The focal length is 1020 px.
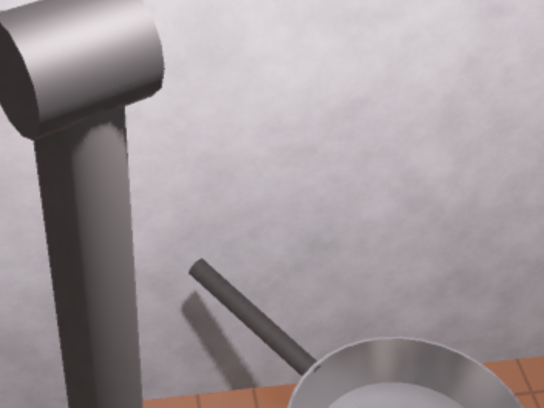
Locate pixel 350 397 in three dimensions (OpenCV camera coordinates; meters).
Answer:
(0.080, 0.198, 1.054)

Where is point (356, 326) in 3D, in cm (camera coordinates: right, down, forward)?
(11.1, 16.1, 135.2)

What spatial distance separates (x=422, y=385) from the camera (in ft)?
3.508

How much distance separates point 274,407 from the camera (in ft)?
3.427

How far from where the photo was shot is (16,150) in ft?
3.467

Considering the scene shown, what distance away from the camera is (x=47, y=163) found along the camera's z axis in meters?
0.454

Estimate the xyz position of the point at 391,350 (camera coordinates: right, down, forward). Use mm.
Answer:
(124, 151, 1064)

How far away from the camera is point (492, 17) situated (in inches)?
41.29

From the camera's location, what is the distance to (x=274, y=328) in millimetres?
1049

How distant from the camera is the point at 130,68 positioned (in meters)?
0.425

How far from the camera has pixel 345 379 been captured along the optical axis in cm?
105.4

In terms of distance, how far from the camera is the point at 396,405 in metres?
1.050
